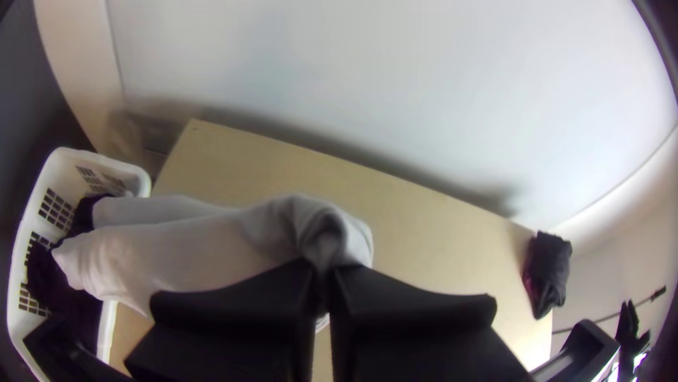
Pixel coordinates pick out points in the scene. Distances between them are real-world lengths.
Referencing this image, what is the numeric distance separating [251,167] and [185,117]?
0.36 meters

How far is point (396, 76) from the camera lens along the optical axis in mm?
434

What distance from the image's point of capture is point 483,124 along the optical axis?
0.48 metres

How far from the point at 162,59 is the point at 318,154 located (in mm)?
472

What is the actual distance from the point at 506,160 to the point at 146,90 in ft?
3.53

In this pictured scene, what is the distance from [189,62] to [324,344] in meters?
0.65

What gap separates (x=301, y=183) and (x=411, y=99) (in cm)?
29.7

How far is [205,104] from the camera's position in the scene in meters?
0.57

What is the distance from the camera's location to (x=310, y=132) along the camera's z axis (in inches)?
24.29

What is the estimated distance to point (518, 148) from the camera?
1.651ft

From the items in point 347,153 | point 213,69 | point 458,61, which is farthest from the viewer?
point 347,153

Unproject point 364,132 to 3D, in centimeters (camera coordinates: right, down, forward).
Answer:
(10.5, -15.7, 58.8)

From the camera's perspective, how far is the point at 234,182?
429 mm

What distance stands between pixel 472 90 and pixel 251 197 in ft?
1.64

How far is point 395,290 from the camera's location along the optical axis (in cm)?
6.0

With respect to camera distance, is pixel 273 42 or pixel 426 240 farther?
pixel 426 240

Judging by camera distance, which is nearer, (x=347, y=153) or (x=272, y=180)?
(x=272, y=180)

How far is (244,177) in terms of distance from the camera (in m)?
0.44

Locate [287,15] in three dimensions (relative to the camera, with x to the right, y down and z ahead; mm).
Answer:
(-63, -326, 350)

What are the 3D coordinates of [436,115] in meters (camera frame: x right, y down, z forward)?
(0.261, -0.183, 0.494)

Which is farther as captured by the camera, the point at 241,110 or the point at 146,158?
the point at 146,158

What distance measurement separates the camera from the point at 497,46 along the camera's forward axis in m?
0.30

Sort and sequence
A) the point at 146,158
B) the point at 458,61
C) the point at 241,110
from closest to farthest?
the point at 458,61 → the point at 241,110 → the point at 146,158
